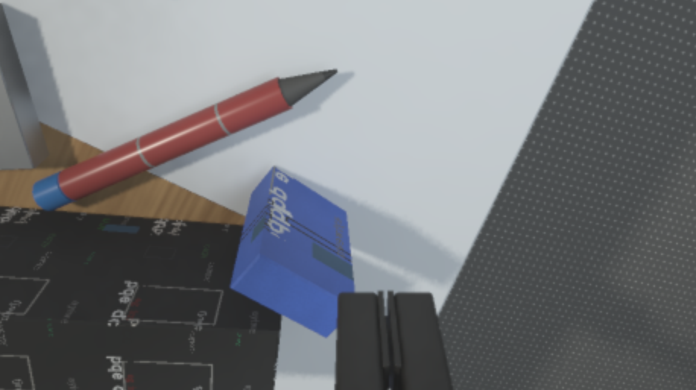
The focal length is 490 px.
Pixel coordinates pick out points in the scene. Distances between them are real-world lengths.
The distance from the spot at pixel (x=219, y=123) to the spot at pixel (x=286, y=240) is 5.2 cm.
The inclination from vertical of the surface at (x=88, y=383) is 90 degrees.
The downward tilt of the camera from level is 59 degrees.
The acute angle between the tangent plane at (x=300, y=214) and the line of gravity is 0 degrees.
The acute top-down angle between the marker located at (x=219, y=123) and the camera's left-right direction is 23 degrees.
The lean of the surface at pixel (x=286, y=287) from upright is 90 degrees.
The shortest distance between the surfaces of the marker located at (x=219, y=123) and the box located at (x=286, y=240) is 2.2 cm.
